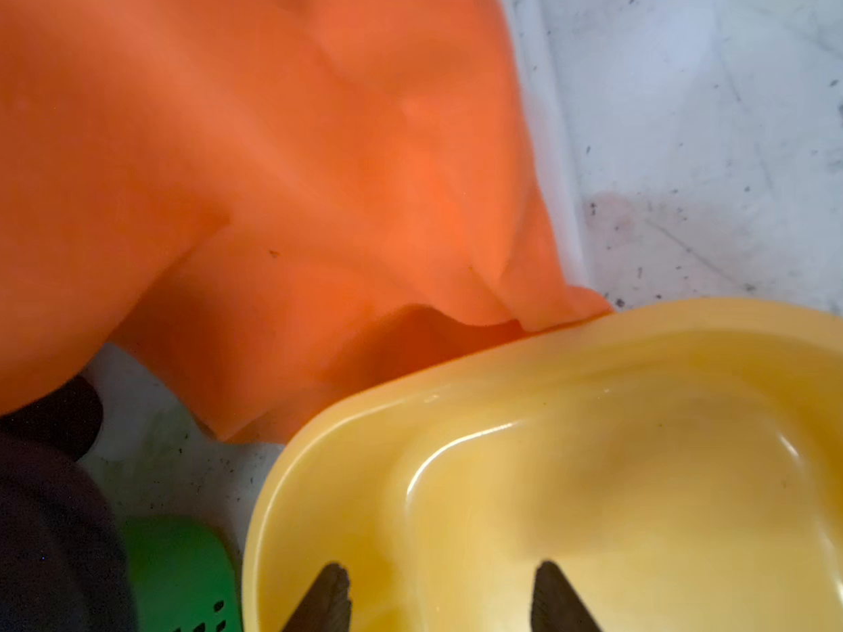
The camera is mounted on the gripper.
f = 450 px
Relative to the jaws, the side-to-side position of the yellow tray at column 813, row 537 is 100 mm to the right.
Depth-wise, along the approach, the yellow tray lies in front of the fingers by 23 mm.
